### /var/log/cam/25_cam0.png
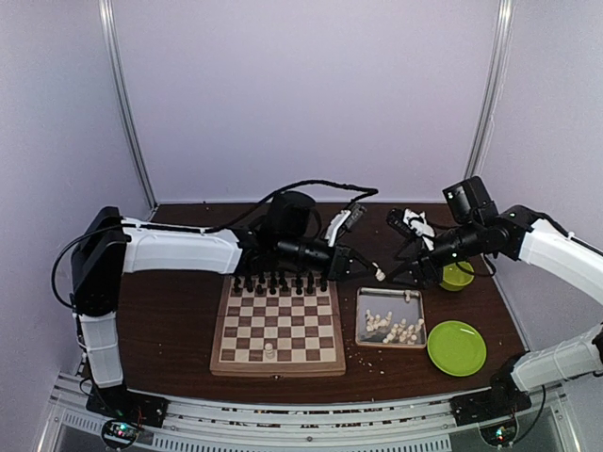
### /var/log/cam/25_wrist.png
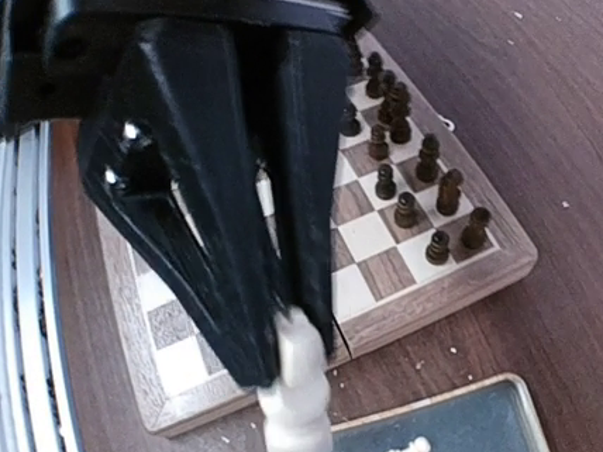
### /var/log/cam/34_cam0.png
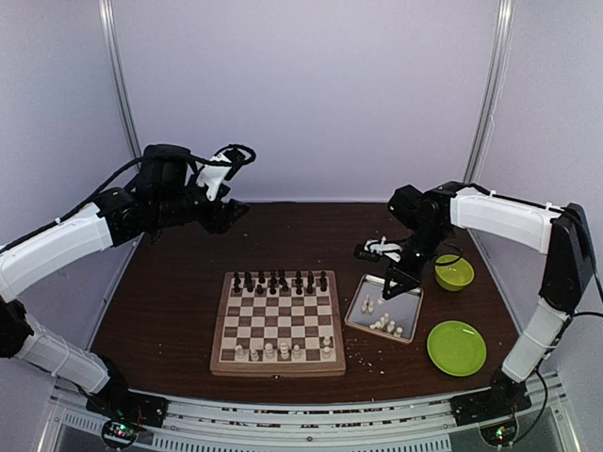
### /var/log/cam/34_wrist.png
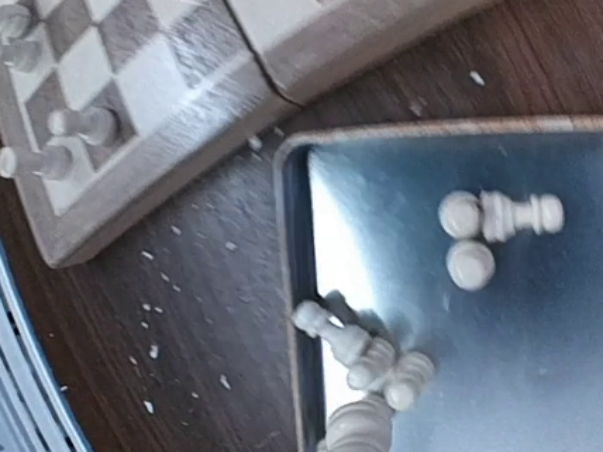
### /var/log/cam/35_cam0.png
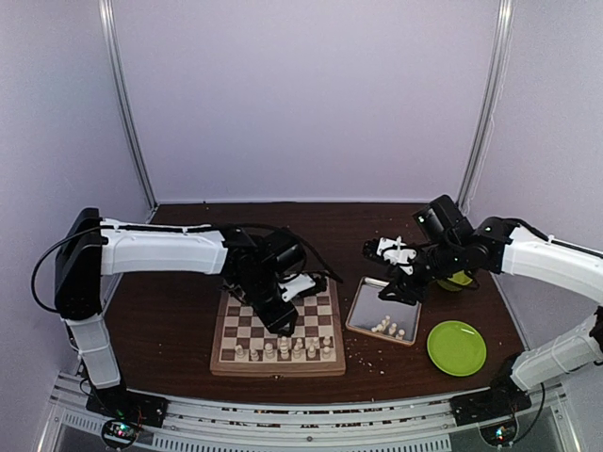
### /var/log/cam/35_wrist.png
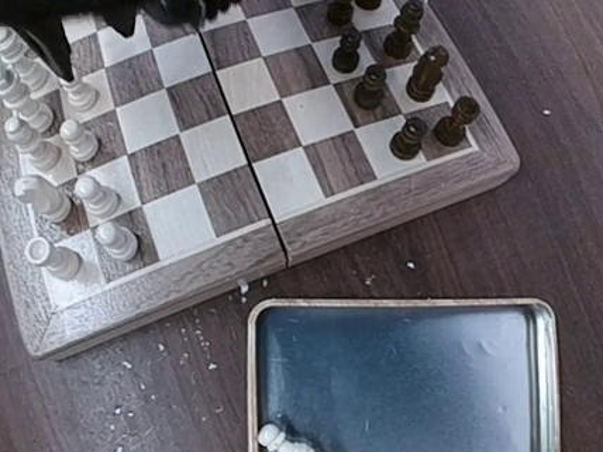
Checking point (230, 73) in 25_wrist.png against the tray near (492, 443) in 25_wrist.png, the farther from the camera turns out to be the tray near (492, 443) in 25_wrist.png.
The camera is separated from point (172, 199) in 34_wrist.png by 8 inches.
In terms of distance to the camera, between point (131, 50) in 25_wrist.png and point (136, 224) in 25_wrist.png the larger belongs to point (136, 224) in 25_wrist.png.
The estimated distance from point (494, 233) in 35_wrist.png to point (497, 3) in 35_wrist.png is 7 inches.
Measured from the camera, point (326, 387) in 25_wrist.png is 4 inches away.
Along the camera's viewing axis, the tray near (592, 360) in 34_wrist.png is 6 inches out.
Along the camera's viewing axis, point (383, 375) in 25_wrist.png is 12 inches out.
